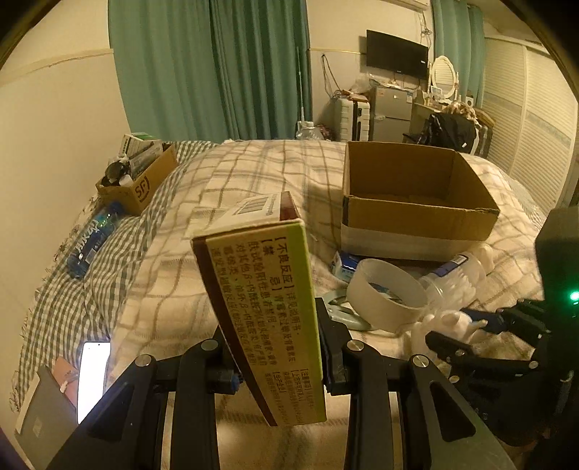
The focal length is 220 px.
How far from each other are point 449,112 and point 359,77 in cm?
107.1

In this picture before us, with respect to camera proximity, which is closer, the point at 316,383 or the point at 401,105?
the point at 316,383

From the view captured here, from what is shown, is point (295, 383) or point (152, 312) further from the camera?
point (152, 312)

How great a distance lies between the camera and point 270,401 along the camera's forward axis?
0.243ft

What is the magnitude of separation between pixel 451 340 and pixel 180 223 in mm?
340

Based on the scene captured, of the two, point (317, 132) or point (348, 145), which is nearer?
point (348, 145)

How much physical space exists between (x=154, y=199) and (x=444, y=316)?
51.6cm

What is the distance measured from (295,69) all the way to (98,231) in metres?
2.28

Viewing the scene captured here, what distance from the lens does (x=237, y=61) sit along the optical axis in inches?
64.33

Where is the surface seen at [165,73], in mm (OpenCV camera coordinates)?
(-664, -994, 845)

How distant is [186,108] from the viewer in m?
1.21

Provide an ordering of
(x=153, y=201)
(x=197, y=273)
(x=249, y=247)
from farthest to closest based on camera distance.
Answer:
(x=153, y=201) > (x=197, y=273) > (x=249, y=247)

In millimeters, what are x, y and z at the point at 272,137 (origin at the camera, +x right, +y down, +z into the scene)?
(-98, -1201, 2231)

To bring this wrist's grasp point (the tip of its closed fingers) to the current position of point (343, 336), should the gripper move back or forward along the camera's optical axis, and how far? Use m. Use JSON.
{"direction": "back", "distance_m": 0.049}

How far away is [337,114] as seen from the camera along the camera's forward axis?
1780mm

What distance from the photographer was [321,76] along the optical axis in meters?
1.73

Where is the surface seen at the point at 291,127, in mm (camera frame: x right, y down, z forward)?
(106, -1291, 2147)

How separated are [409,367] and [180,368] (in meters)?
0.08

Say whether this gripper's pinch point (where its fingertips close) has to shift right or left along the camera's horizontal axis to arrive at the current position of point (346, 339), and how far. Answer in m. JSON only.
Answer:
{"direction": "right", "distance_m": 0.025}

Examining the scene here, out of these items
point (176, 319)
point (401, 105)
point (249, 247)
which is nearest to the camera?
point (249, 247)

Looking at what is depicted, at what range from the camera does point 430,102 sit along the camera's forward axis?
154.3cm

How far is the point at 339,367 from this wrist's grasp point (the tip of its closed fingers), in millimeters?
67

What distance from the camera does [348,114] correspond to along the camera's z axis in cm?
162.7

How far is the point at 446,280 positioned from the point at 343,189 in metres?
0.16

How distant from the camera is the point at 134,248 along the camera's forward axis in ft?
1.19

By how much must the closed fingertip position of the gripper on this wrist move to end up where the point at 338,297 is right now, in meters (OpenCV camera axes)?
(0.055, 0.013, 0.077)

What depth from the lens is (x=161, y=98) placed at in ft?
2.87
